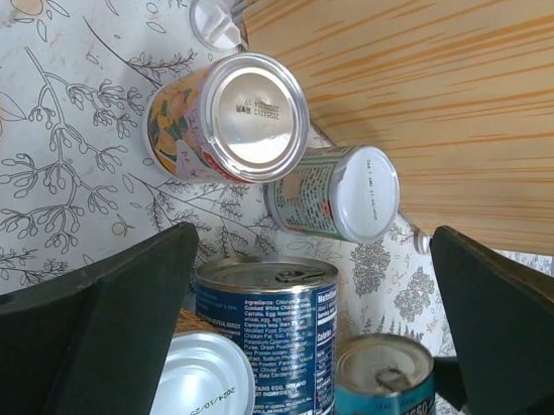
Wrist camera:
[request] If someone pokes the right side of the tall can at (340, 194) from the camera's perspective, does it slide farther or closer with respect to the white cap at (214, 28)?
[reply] closer
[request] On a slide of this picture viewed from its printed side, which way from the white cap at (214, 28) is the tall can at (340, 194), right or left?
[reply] right
